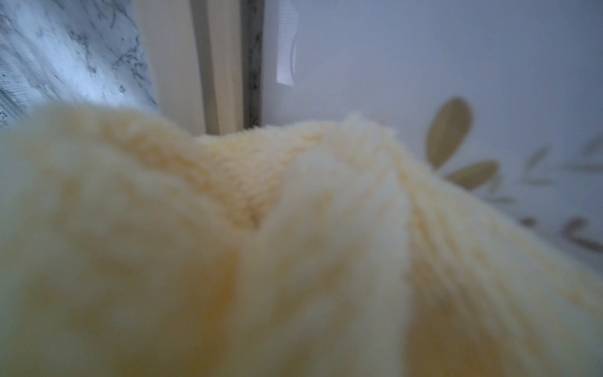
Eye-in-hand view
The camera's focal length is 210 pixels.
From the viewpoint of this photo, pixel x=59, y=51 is 0.139 meters away.
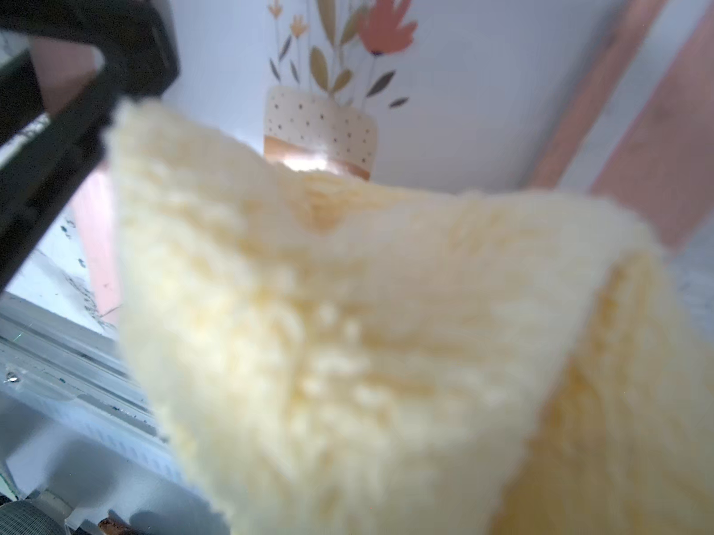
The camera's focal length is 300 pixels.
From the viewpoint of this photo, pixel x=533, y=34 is 0.065 meters away.
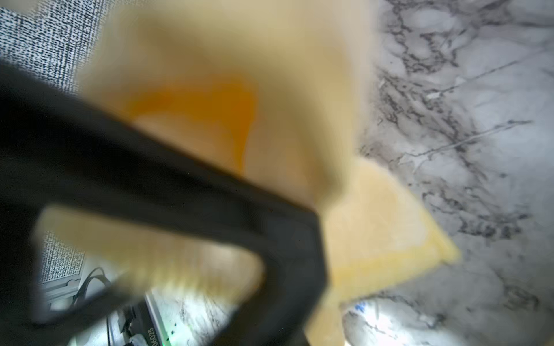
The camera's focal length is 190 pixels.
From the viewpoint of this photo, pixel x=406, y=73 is 0.105 meters away.
